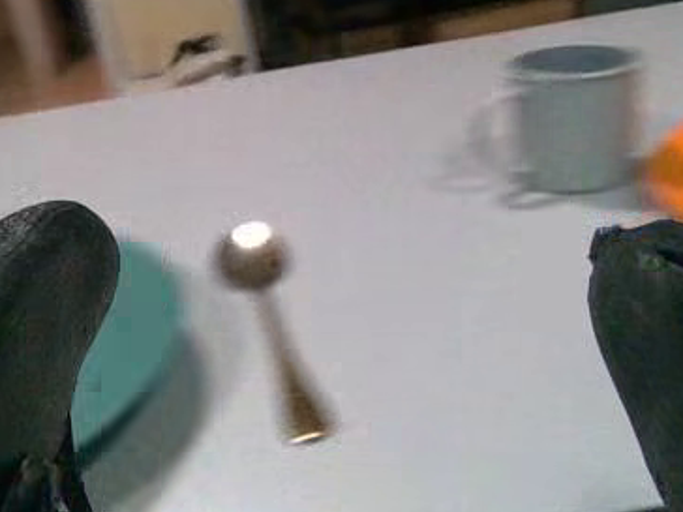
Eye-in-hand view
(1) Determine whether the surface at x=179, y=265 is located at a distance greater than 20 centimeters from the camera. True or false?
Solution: True.
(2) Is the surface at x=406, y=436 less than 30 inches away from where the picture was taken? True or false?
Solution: True.
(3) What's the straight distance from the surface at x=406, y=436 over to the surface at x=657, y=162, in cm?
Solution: 27.3
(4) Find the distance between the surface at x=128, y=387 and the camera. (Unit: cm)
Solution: 33.0
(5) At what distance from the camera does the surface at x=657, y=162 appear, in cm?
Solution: 49.1
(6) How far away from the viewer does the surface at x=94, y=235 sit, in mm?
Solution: 96
